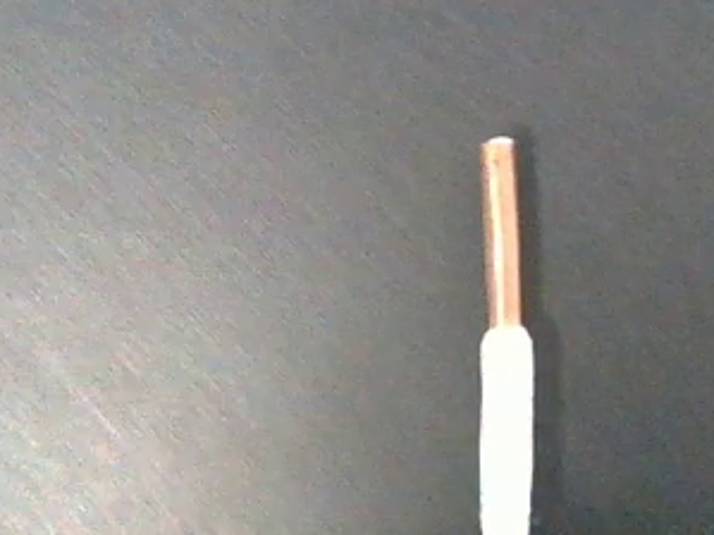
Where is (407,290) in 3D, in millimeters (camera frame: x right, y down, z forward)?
(5, 2, 95)

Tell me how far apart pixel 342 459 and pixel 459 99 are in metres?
0.039

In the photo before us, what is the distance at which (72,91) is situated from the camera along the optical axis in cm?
9.9

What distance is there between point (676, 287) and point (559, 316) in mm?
12

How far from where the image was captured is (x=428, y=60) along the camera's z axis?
93mm

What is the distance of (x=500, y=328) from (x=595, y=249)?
0.041ft

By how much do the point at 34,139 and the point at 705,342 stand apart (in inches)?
2.81

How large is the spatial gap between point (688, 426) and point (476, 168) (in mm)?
34

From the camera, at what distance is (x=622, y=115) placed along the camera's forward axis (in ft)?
0.296

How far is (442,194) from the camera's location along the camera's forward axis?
94 mm

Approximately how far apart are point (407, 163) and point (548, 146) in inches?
0.56

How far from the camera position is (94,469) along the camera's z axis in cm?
10.2

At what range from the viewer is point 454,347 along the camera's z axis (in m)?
0.095

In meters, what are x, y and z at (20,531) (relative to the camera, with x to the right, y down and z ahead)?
(-0.035, 0.028, 0.104)

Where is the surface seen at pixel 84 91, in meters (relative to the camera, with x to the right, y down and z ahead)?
(-0.027, -0.018, 0.099)

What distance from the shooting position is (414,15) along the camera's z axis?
0.305 feet

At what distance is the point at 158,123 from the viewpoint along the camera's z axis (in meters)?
0.098

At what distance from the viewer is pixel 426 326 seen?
9.5 cm
